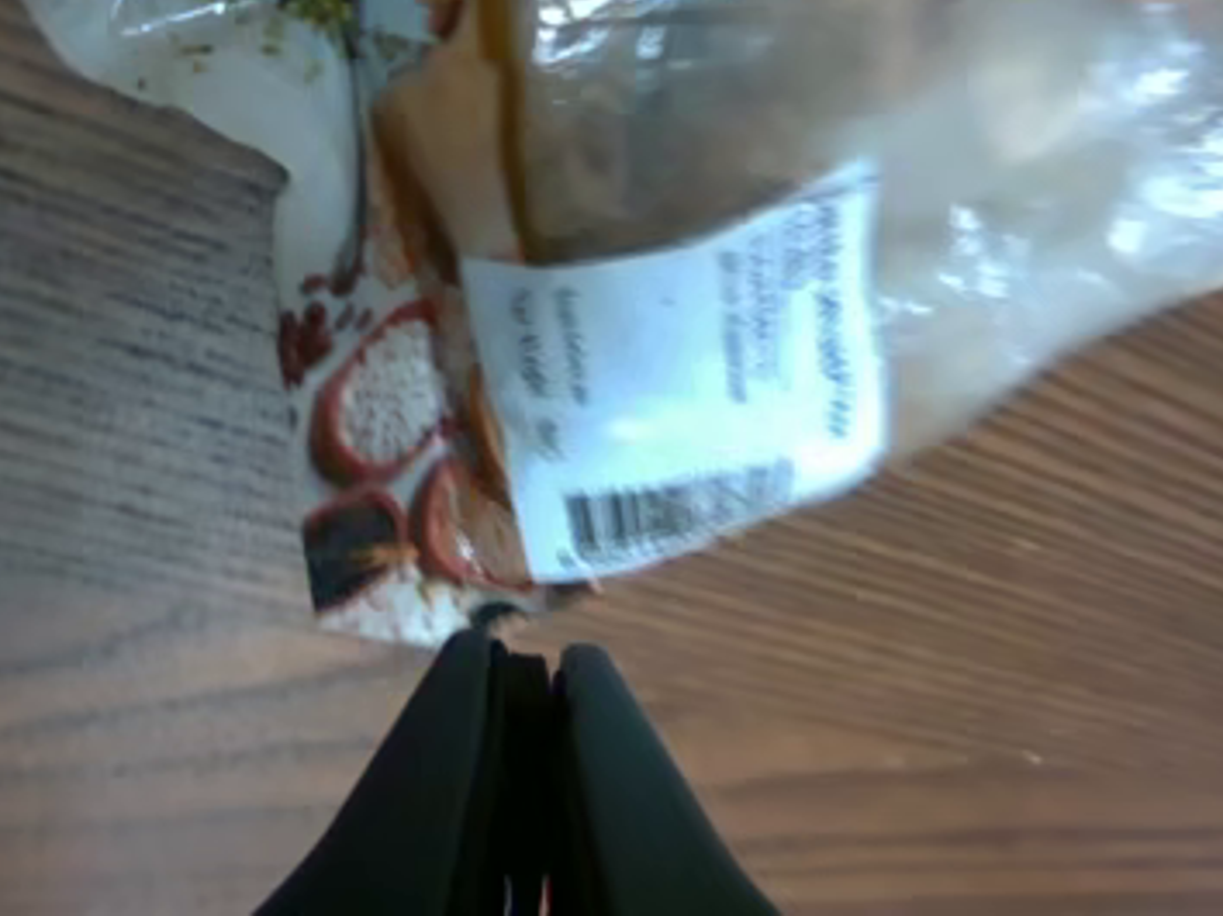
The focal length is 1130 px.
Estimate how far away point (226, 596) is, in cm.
15.1
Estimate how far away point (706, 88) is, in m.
0.102
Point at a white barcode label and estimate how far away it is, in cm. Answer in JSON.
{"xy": [682, 364], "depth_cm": 10.6}
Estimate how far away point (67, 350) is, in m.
0.128
